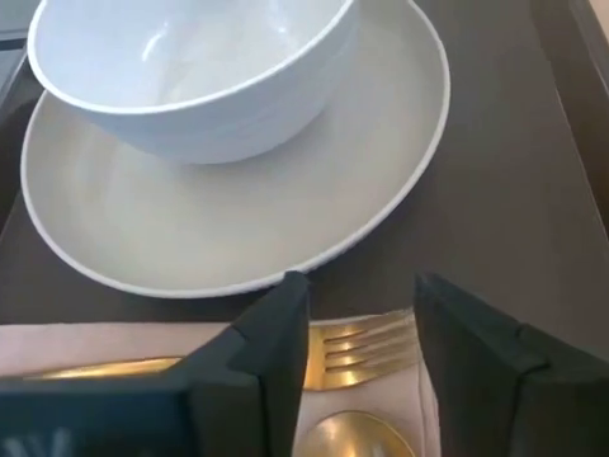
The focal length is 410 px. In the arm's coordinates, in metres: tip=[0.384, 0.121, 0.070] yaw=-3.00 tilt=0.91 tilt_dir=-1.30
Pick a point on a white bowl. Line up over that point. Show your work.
White bowl: pixel (194, 64)
Where the gripper would land: (379, 354)
Offset right in the image ~ -0.092 m
Offset up in the image ~ 0.157 m
Image right, in the arm's axes = (cos(yaw), sin(yaw)) = (cos(-3.00), sin(-3.00)) = (-0.990, -0.141)
Image up, in the arm's axes = (-sin(yaw), cos(yaw)) = (0.141, -0.990)
Move = offset right * image right + offset up * image up = -0.092 * (-0.990, -0.141) + 0.157 * (0.141, -0.990) = (0.113, -0.142) m
New position = tip + move = (0.384, 0.121) + (0.113, -0.142) = (0.497, -0.021) m
Distance to move = sqrt(0.113**2 + (-0.142)**2) = 0.181 m
Lined up before the move (within 0.02 m)? 0.181 >= 0.02, so no
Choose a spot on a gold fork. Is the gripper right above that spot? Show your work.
Gold fork: pixel (359, 349)
Where the gripper would land: (379, 354)
Offset right in the image ~ -0.008 m
Offset up in the image ~ 0.002 m
Image right, in the arm's axes = (cos(yaw), sin(yaw)) = (cos(-3.00), sin(-3.00)) = (-0.990, -0.141)
Image up, in the arm's axes = (-sin(yaw), cos(yaw)) = (0.141, -0.990)
Move = offset right * image right + offset up * image up = -0.008 * (-0.990, -0.141) + 0.002 * (0.141, -0.990) = (0.008, -0.001) m
New position = tip + move = (0.384, 0.121) + (0.008, -0.001) = (0.392, 0.120) m
Distance to move = sqrt(0.008**2 + (-0.001)**2) = 0.008 m
Lined up (within 0.02 m)? 0.008 < 0.02, so yes
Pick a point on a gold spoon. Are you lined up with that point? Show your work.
Gold spoon: pixel (347, 437)
Where the gripper would land: (379, 354)
Offset right in the image ~ -0.013 m
Offset up in the image ~ -0.029 m
Image right, in the arm's axes = (cos(yaw), sin(yaw)) = (cos(-3.00), sin(-3.00)) = (-0.990, -0.141)
Image up, in the arm's axes = (-sin(yaw), cos(yaw)) = (0.141, -0.990)
Move = offset right * image right + offset up * image up = -0.013 * (-0.990, -0.141) + (-0.029) * (0.141, -0.990) = (0.009, 0.031) m
New position = tip + move = (0.384, 0.121) + (0.009, 0.031) = (0.393, 0.152) m
Distance to move = sqrt(0.009**2 + 0.031**2) = 0.032 m
Lined up (within 0.02 m)? 0.032 >= 0.02, so no
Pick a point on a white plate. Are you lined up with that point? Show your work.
White plate: pixel (240, 205)
Where the gripper would land: (379, 354)
Offset right in the image ~ -0.066 m
Offset up in the image ~ 0.077 m
Image right, in the arm's axes = (cos(yaw), sin(yaw)) = (cos(-3.00), sin(-3.00)) = (-0.990, -0.141)
Image up, in the arm's axes = (-sin(yaw), cos(yaw)) = (0.141, -0.990)
Move = offset right * image right + offset up * image up = -0.066 * (-0.990, -0.141) + 0.077 * (0.141, -0.990) = (0.076, -0.067) m
New position = tip + move = (0.384, 0.121) + (0.076, -0.067) = (0.460, 0.054) m
Distance to move = sqrt(0.076**2 + (-0.067)**2) = 0.101 m
Lined up (within 0.02 m)? 0.101 >= 0.02, so no
